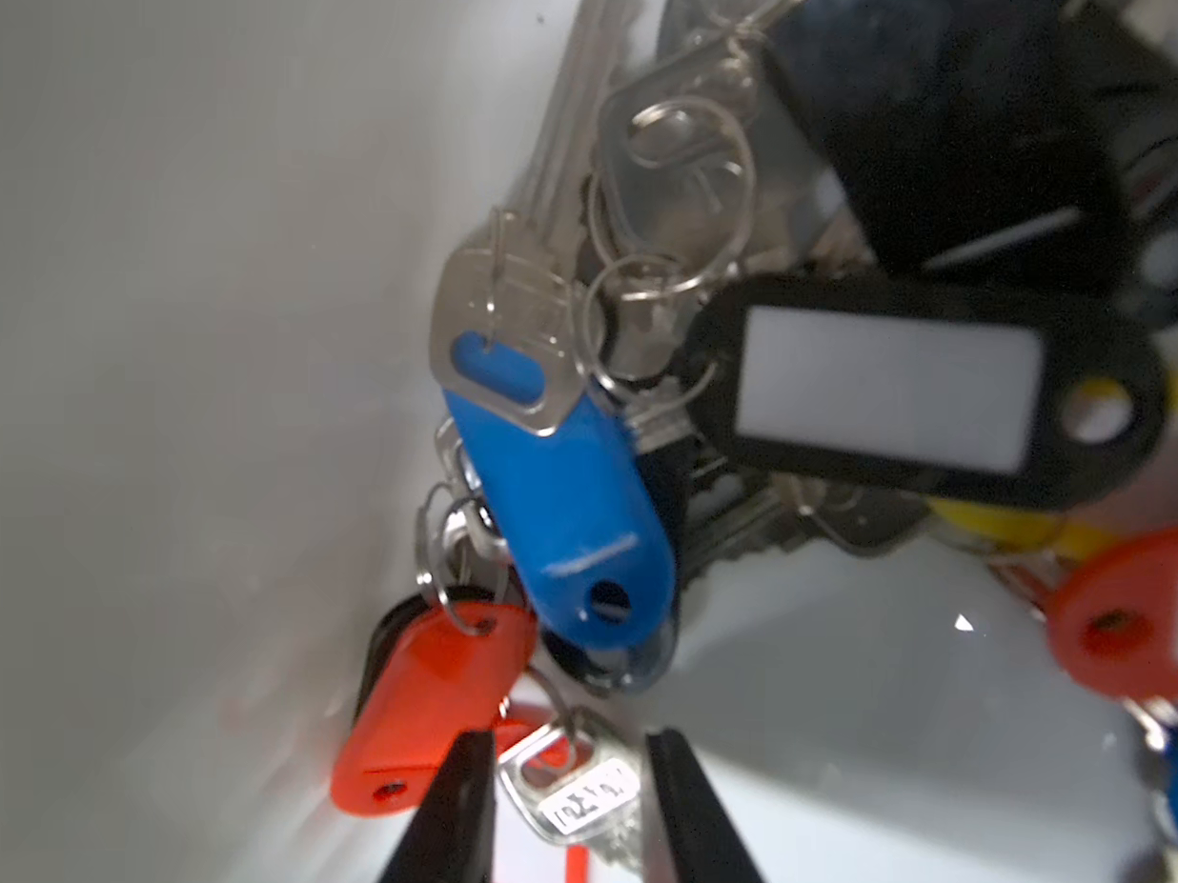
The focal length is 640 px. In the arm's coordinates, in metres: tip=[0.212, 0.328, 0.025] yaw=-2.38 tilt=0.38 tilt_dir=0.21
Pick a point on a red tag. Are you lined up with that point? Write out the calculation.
Red tag: pixel (429, 706)
Spot straight below the gripper: (566, 716)
Error right in the image ≈ -0.019 m
Error up in the image ≈ 0.006 m
Image right, in the arm's axes = (cos(yaw), sin(yaw)) = (cos(-2.38), sin(-2.38)) = (-0.724, -0.690)
Image up, in the arm's axes = (-sin(yaw), cos(yaw)) = (0.690, -0.724)
Move = error right × image right + error up × image up = -0.019 × (-0.724, -0.690) + 0.006 × (0.690, -0.724) = (0.018, 0.009) m
Goal = tip + move = (0.212, 0.328) + (0.018, 0.009) = (0.230, 0.337) m
Distance to move = √(0.018² + 0.009²) = 0.02012 m
Lined up (within 0.02 m)? 0.02012 ≥ 0.02, so no
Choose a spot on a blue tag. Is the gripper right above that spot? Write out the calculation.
Blue tag: pixel (557, 519)
Spot straight below the gripper: (566, 716)
Error right in the image ≈ 0.000 m
Error up in the image ≈ 0.036 m
Image right, in the arm's axes = (cos(yaw), sin(yaw)) = (cos(-2.38), sin(-2.38)) = (-0.724, -0.690)
Image up, in the arm's axes = (-sin(yaw), cos(yaw)) = (0.690, -0.724)
Move = error right × image right + error up × image up = 0.000 × (-0.724, -0.690) + 0.036 × (0.690, -0.724) = (0.025, -0.026) m
Goal = tip + move = (0.212, 0.328) + (0.025, -0.026) = (0.237, 0.302) m
Distance to move = √(0.025² + (-0.026)²) = 0.036 m
Lined up (within 0.02 m)? 0.036 ≥ 0.02, so no
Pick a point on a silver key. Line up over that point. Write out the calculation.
Silver key: pixel (582, 795)
Spot straight below the gripper: (566, 716)
Error right in the image ≈ 0.002 m
Error up in the image ≈ -0.015 m
Image right, in the arm's axes = (cos(yaw), sin(yaw)) = (cos(-2.38), sin(-2.38)) = (-0.724, -0.690)
Image up, in the arm's axes = (-sin(yaw), cos(yaw)) = (0.690, -0.724)
Move = error right × image right + error up × image up = 0.002 × (-0.724, -0.690) + (-0.015) × (0.690, -0.724) = (-0.012, 0.009) m
Goal = tip + move = (0.212, 0.328) + (-0.012, 0.009) = (0.200, 0.337) m
Distance to move = √((-0.012)² + 0.009²) = 0.015 m
Lined up before moving (within 0.02 m)? 0.015 < 0.02, so yes
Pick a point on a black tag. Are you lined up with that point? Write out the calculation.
Black tag: pixel (892, 399)
Spot straight below the gripper: (566, 716)
Error right in the image ≈ 0.039 m
Error up in the image ≈ 0.055 m
Image right, in the arm's axes = (cos(yaw), sin(yaw)) = (cos(-2.38), sin(-2.38)) = (-0.724, -0.690)
Image up, in the arm's axes = (-sin(yaw), cos(yaw)) = (0.690, -0.724)
Move = error right × image right + error up × image up = 0.039 × (-0.724, -0.690) + 0.055 × (0.690, -0.724) = (0.010, -0.067) m
Goal = tip + move = (0.212, 0.328) + (0.010, -0.067) = (0.222, 0.261) m
Distance to move = √(0.010² + (-0.067)²) = 0.068 m
Lined up (within 0.02 m)? 0.068 ≥ 0.02, so no
